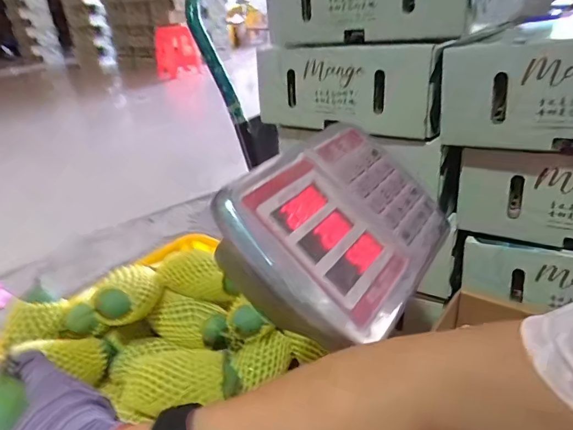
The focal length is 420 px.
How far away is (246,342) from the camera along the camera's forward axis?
0.571 meters

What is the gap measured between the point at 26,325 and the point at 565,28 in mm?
1018

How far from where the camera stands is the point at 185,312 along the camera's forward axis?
591mm

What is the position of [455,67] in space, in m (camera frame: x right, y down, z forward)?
(0.211, -0.185, 0.531)

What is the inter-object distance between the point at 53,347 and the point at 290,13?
0.559 m

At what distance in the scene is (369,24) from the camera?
521 millimetres

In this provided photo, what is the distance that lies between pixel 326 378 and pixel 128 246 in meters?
1.282

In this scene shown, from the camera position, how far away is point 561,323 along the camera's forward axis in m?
0.203

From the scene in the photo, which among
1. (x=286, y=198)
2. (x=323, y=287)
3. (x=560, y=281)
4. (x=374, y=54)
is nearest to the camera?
(x=323, y=287)

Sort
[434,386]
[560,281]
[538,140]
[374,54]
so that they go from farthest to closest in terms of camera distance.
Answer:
1. [374,54]
2. [560,281]
3. [538,140]
4. [434,386]

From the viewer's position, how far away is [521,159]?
1.640ft

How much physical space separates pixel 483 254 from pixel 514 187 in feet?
0.313

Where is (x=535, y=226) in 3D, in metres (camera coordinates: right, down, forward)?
(0.309, 0.015, 0.526)

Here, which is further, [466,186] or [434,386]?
[466,186]

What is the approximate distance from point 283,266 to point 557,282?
16.03 inches

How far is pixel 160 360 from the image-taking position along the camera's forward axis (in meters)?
0.509

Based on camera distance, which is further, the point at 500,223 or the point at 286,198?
the point at 500,223

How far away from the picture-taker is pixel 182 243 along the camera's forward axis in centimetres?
79.2

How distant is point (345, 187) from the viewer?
0.394m

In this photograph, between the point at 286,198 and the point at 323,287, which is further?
the point at 286,198

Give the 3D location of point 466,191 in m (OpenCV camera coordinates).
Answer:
(0.238, -0.032, 0.561)

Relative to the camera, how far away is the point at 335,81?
60.1 centimetres

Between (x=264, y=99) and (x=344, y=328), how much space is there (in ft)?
1.522
